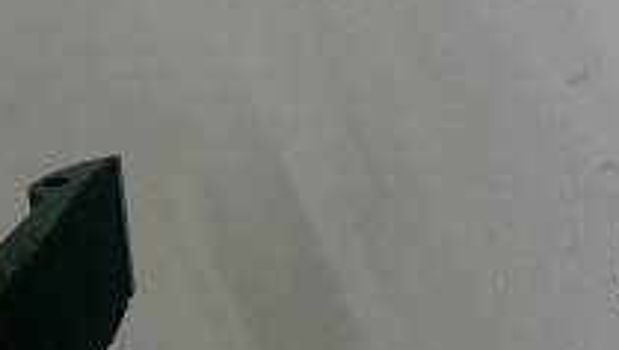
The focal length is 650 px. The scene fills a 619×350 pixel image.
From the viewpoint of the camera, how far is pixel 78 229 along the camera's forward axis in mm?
84

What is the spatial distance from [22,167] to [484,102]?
0.434ft

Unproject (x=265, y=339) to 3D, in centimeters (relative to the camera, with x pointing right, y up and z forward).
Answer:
(-1.2, -4.5, 17.9)

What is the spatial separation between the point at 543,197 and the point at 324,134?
0.07 m

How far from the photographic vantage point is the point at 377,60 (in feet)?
0.61

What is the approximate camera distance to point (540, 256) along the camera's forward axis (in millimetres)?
184

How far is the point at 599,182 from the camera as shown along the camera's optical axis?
18.7cm

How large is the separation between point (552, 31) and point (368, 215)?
0.08 metres

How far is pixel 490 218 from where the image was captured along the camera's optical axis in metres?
0.18

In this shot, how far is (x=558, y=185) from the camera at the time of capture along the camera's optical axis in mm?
186

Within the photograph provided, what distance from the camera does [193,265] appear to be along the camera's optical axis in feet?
0.59

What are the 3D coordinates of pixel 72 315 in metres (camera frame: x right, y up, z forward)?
(-0.029, -0.017, 0.081)

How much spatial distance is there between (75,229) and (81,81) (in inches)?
4.31

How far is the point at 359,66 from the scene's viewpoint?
0.18m

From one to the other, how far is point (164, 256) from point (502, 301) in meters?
0.10

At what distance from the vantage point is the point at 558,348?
0.600 ft

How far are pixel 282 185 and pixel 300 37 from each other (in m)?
0.04

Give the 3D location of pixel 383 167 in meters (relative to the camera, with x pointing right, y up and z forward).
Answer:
(0.021, 0.002, 0.184)
